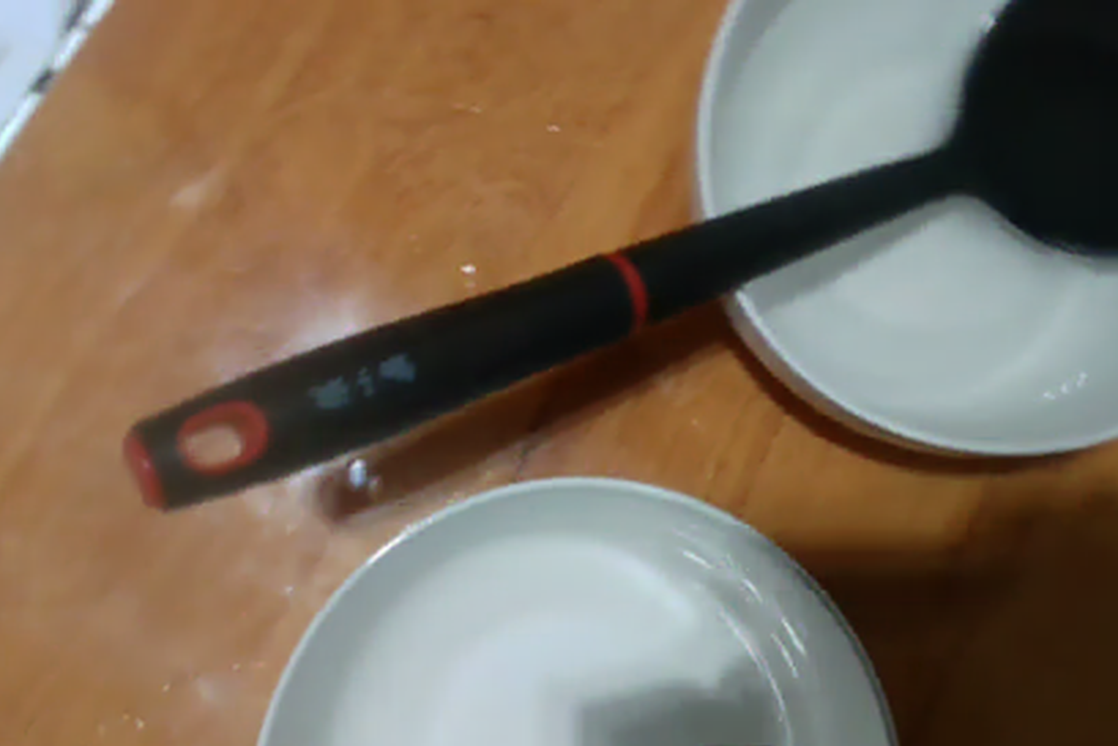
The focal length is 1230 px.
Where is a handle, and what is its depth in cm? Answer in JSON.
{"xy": [348, 394], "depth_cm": 27.9}
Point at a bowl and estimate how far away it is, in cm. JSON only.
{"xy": [979, 342], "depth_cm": 41.1}
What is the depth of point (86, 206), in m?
0.423
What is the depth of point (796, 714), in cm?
39.1
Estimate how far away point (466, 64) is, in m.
0.426
